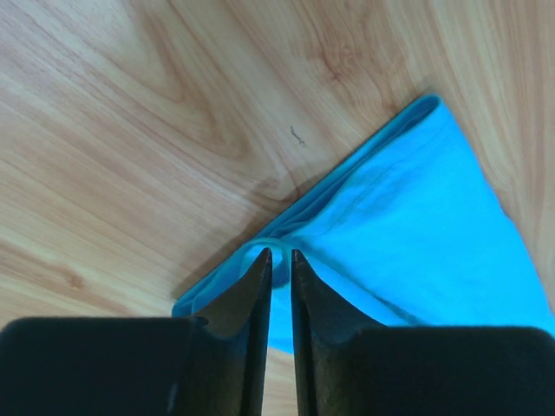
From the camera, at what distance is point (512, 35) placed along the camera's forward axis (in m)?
0.151

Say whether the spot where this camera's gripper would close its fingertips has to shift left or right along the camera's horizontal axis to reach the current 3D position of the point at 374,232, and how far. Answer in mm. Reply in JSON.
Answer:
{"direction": "right", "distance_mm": 55}

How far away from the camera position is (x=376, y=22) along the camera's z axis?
0.131 metres

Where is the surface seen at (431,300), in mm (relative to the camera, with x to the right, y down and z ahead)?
(128, 78, 292)

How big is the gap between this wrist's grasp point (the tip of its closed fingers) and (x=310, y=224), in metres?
0.033

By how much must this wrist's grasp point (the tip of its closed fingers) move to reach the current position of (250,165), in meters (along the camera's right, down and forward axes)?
(-0.014, -0.041, 0.010)

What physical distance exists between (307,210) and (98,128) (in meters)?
0.102

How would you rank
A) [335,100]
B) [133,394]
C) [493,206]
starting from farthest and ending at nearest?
[493,206] → [335,100] → [133,394]

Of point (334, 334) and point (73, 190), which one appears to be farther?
point (73, 190)

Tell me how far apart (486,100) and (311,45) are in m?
0.102

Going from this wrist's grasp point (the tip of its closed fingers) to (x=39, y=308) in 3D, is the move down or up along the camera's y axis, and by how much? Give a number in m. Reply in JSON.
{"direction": "down", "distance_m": 0.033}

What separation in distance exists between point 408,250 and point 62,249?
0.203m

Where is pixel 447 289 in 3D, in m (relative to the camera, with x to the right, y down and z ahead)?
(0.140, 0.067, 0.286)

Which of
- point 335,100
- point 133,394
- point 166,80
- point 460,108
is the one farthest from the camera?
point 460,108

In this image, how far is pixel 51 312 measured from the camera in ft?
0.607

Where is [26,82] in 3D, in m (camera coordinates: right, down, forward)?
(-0.087, -0.043, 0.113)

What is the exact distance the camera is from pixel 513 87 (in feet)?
0.559

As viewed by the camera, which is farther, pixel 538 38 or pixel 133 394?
pixel 538 38

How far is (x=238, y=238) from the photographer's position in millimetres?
187

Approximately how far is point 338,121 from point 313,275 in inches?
3.05

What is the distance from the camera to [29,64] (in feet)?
0.361

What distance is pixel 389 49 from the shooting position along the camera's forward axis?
0.140 meters

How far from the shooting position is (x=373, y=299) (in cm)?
26.0

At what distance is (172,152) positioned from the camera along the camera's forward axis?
0.144 metres

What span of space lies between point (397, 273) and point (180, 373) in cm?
22.7

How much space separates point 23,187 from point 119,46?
72 mm

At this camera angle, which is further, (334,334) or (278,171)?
(278,171)
